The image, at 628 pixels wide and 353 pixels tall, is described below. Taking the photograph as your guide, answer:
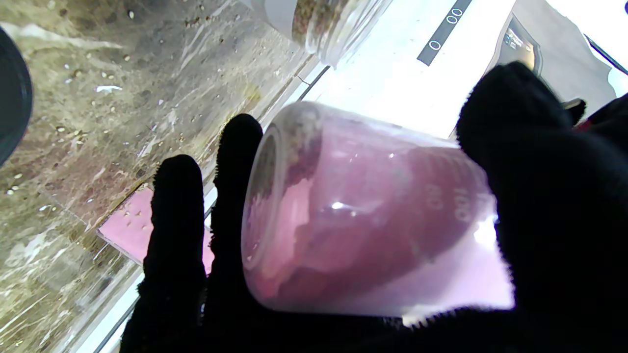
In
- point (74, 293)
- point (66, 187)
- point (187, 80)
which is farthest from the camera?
point (74, 293)

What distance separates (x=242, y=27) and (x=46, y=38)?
14.6cm

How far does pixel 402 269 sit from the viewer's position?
0.254ft

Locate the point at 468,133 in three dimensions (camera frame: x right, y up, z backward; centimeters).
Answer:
(4.3, 1.1, -7.1)

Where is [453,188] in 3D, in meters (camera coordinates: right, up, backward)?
(0.044, -0.004, -0.079)

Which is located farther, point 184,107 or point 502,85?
point 184,107

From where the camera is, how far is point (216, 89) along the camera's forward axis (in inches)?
9.86

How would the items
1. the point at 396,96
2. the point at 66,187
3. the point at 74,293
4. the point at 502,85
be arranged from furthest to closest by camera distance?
the point at 396,96 > the point at 74,293 > the point at 66,187 > the point at 502,85

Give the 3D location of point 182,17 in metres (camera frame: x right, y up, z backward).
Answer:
(-0.069, 0.089, -0.150)

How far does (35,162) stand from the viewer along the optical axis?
0.412 feet

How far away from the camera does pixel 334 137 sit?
0.075 meters

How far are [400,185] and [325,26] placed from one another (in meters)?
0.063

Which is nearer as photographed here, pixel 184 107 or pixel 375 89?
pixel 184 107

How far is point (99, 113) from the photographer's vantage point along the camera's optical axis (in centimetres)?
14.1

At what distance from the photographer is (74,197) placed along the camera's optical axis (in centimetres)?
16.8

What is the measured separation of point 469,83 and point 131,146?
72.0cm

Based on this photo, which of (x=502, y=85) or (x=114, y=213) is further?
(x=114, y=213)

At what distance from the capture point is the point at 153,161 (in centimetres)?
23.1

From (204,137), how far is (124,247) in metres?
0.134

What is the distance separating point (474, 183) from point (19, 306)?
29.6 centimetres

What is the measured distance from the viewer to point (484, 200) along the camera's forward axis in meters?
0.078

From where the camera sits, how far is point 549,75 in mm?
740

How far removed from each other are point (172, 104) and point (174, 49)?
4.9cm
